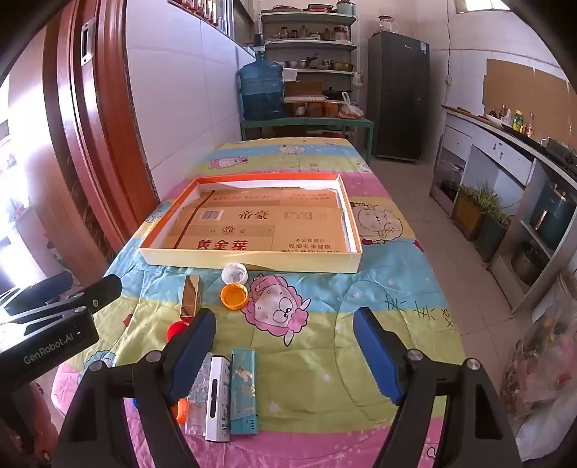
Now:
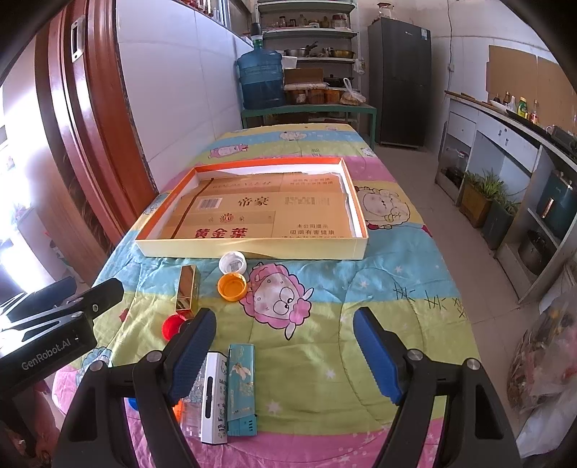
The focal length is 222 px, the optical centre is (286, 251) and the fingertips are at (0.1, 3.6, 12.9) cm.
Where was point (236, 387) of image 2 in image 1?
[239, 389]
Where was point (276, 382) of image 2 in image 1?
[275, 385]
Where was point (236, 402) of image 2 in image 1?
[239, 402]
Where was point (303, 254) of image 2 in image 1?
[301, 267]
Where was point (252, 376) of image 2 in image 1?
[253, 378]
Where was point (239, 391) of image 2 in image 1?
[241, 393]
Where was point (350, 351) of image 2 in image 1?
[345, 357]
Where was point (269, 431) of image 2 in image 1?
[269, 430]
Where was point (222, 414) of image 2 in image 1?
[225, 414]
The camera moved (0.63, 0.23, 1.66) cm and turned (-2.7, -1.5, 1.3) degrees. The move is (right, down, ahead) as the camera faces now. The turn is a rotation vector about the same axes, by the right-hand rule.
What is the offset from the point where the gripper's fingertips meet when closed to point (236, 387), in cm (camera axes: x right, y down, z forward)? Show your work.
Match in image 1: (239, 389)
Lens distortion: noticeable, but triangulation still works here
Corrected for the turn = (239, 389) rotated by (2.7, 1.5, -1.3) degrees = (249, 375)
Parallax in x = 249 - 236 = 13 px
Pixels from centre = 249 - 286 = -37 px
Depth = (focal length * move right - pixels from centre * move ahead) / parallax = (222 * 0.63 - (-37) * 1.66) / 13 = (139.86 - (-61.42)) / 13 = 201.28 / 13 = 15.5 cm
Right of the camera ≈ -4.1 cm
Down from the camera ≈ 11.3 cm
Offset = (right, down, depth) - fingertips = (-4.1, 11.3, 15.5) - (0.1, 3.6, 12.9) = (-4.2, 7.7, 2.6) cm
Between the fingers? no
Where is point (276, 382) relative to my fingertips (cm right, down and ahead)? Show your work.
Match in image 1: (275, 385)
Lens distortion: too large to triangulate
Estimated depth ≈ 15.9 cm
Right of the camera ≈ -0.9 cm
Down from the camera ≈ 10.8 cm
Offset = (right, down, depth) - fingertips = (-0.9, 10.8, 15.9) - (0.1, 3.6, 12.9) = (-1.0, 7.2, 3.0) cm
Between the fingers? no
